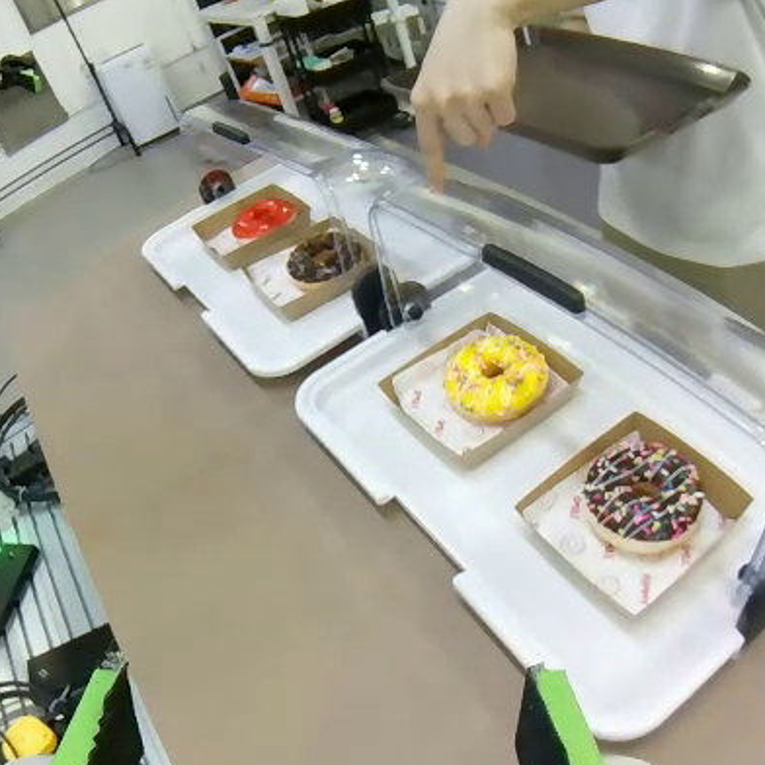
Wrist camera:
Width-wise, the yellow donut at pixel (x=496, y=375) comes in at 4 inches.
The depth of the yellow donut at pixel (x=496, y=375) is 25 inches.
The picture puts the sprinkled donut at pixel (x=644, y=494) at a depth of 19 inches.
